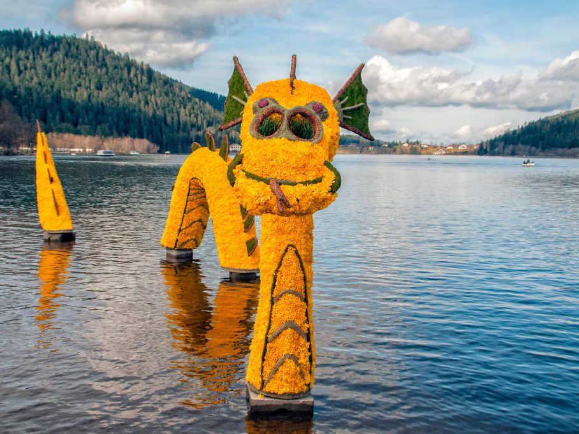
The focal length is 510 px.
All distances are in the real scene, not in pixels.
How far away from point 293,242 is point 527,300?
44.1 ft

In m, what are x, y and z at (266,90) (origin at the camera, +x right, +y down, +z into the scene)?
(-0.45, -2.48, 10.08)

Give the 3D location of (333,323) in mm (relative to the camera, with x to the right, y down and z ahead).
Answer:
(1385, 3337, 16125)

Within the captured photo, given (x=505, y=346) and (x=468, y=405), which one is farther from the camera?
(x=505, y=346)

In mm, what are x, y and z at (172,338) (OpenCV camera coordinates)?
(-3300, 3415, 14372)

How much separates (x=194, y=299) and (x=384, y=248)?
14542mm

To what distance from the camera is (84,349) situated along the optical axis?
13.2 meters

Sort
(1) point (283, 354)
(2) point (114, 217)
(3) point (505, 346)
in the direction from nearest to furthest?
(1) point (283, 354), (3) point (505, 346), (2) point (114, 217)

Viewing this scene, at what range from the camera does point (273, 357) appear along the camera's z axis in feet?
32.4

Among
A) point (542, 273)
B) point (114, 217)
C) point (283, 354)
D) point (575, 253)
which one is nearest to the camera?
point (283, 354)

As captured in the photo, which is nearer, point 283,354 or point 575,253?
point 283,354

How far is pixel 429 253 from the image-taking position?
28.4 m

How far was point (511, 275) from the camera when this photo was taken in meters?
23.5

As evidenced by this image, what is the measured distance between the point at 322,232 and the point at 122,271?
16377mm

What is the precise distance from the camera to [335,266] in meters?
24.5

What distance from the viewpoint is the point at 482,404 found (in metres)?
11.4

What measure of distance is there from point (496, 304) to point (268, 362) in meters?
12.0

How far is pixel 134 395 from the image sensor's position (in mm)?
11087

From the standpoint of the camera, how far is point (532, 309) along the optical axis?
60.5ft

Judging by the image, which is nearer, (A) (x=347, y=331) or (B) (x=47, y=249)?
(A) (x=347, y=331)

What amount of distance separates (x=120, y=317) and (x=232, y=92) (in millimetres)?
8517

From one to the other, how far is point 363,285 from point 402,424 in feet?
34.8

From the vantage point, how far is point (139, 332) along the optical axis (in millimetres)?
14671
